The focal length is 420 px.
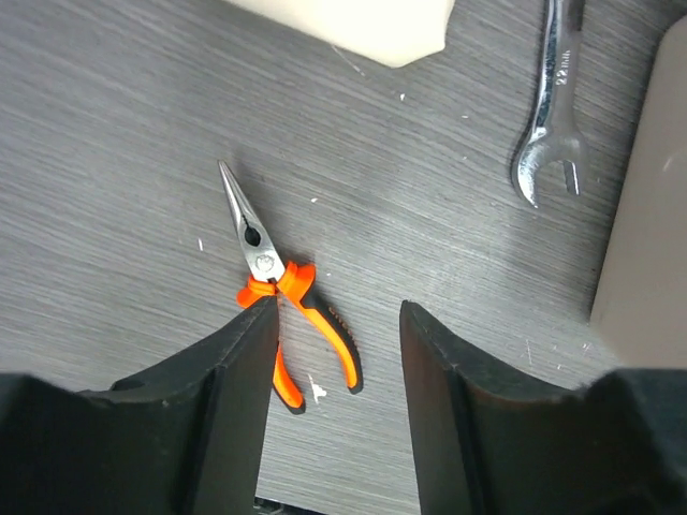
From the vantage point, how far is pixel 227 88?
215 mm

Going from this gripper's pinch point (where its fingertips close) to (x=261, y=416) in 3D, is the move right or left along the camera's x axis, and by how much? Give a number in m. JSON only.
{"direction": "left", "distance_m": 0.020}

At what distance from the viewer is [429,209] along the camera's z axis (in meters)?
0.24

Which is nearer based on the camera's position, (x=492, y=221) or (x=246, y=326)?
(x=246, y=326)

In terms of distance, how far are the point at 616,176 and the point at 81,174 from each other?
0.30 m

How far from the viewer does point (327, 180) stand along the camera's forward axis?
234 millimetres

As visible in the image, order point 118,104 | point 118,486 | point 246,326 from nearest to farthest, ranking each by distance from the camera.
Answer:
point 118,486, point 246,326, point 118,104

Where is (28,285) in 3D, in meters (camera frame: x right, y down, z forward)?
(-0.181, 0.015, 0.238)

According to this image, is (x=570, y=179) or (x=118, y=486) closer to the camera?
(x=118, y=486)

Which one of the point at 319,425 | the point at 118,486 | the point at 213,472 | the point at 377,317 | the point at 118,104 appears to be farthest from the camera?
the point at 319,425

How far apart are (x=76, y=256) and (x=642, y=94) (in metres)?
0.33

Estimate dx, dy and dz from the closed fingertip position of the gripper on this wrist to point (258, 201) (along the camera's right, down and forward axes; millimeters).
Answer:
(-46, -49, 85)

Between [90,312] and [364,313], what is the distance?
0.16 metres

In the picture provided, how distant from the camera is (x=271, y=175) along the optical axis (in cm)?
23.1

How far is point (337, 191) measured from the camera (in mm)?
237

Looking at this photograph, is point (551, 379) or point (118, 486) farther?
point (551, 379)

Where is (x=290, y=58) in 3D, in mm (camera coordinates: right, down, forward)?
(-27, -102, 213)

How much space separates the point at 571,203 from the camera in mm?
251

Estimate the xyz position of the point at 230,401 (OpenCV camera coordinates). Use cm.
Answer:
(-2.1, 2.7, 7.9)

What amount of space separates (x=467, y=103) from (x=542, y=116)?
0.142 feet

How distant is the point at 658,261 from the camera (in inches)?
8.30

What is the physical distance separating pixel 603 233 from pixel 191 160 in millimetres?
248

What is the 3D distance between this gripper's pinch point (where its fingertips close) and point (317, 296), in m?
0.10

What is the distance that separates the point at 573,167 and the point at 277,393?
220 millimetres

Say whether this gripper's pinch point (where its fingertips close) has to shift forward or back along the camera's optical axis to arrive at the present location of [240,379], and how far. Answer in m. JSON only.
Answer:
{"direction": "back", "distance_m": 0.060}

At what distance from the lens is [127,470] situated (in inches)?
1.89

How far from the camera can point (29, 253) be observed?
23.2cm
